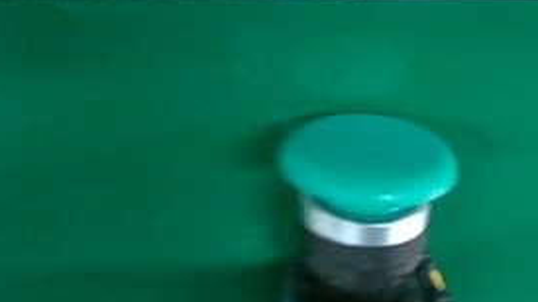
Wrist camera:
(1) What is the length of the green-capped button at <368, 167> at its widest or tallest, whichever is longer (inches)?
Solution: Approximately 1.6 inches.
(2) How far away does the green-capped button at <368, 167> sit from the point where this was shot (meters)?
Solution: Approximately 0.171 meters.
